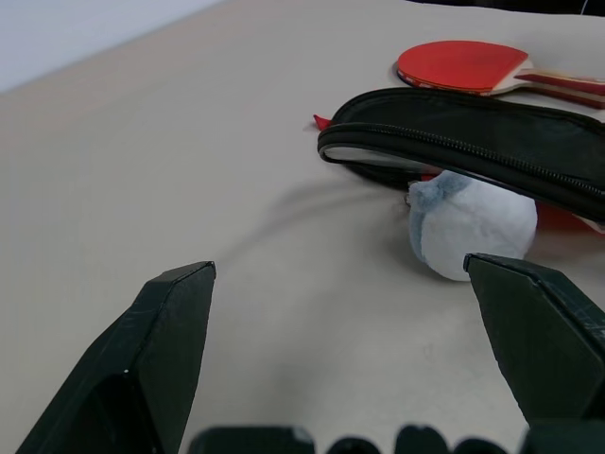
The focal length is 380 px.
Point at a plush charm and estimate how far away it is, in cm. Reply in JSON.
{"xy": [463, 215], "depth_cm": 18.8}
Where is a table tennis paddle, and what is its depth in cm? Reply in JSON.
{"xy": [490, 76], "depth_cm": 40.0}
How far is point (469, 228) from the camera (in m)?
0.189
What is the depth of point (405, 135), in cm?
16.0
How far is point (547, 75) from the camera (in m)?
0.375
